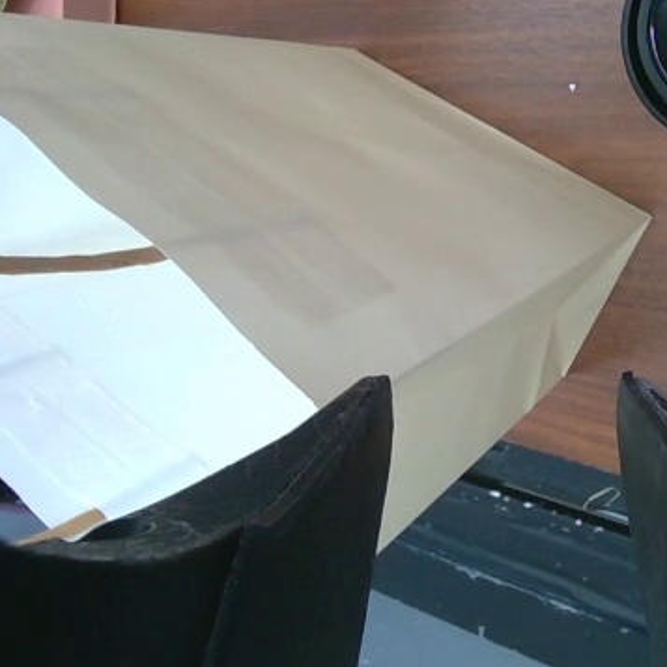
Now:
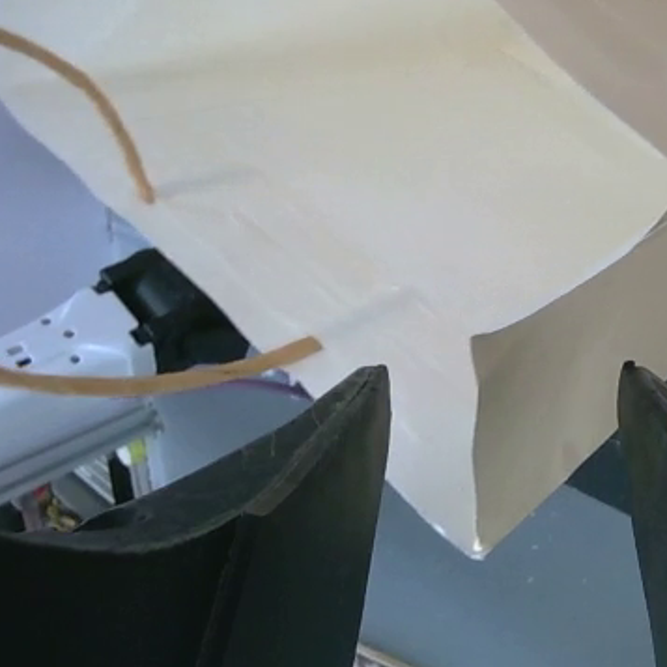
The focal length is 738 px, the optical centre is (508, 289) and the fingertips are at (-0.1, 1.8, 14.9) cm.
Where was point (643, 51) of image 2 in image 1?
[331, 306]
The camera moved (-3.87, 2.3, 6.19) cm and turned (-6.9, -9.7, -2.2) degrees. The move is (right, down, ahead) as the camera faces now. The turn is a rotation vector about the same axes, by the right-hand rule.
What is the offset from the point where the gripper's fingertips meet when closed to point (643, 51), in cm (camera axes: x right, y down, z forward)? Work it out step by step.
In image 1: (331, 306)
Lens distortion: small
Without the rotation = (331, 306) rotated by (6.9, 9.7, 2.2) degrees = (460, 213)
Parallax in x = 460 - 643 = -183 px
Pixels from centre = 460 - 508 = -48 px
Depth = (focal length * move right - pixels from centre * move ahead) / parallax = (738 * (-3.87) - (-48) * 6.19) / (-183) = (-2856.06 - (-297.12)) / (-183) = -2558.94 / (-183) = 14.0 cm
Right of the camera = (x - centre x) * depth / focal length = (643 - 508) * 14.0 / 738 = 2.6 cm
Down from the camera = (y - centre y) * depth / focal length = (51 - 289) * 14.0 / 738 = -4.5 cm
From the fingertips = (right, down, depth) - fingertips = (2.6, -4.5, 14.0) - (-0.1, 1.8, 14.9) = (2.7, -6.3, -0.9) cm
Would closing now pinch that exact spot? no
